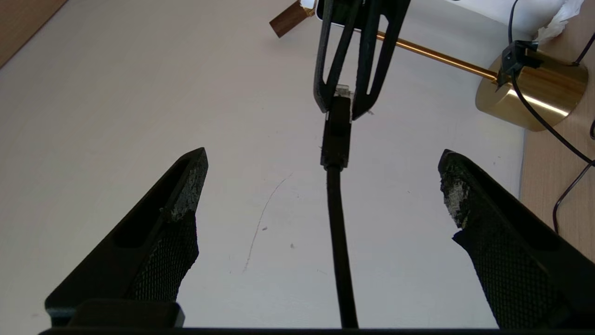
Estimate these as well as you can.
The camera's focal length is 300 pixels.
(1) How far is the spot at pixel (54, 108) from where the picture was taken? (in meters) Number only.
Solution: 0.49
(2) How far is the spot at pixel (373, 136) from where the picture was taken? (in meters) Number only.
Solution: 0.52
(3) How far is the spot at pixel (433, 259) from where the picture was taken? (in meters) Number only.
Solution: 0.45
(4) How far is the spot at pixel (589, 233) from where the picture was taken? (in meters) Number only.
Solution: 0.38
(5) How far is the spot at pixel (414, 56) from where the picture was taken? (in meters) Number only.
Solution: 0.60
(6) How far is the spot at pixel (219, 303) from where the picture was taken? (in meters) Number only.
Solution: 0.40
